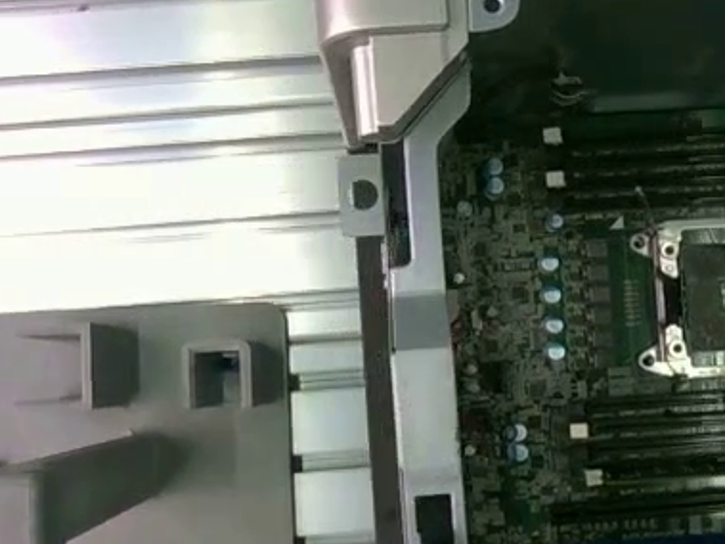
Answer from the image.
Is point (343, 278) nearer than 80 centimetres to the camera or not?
Yes
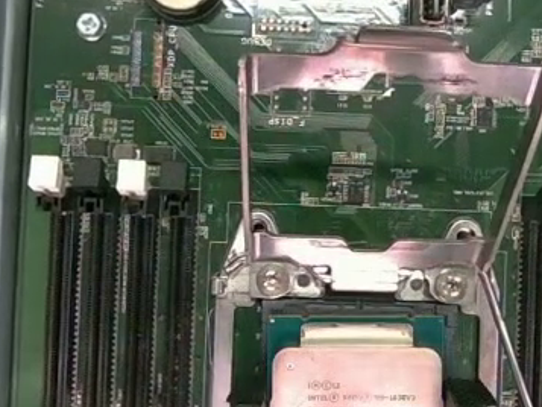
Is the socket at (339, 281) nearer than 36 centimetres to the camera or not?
Yes
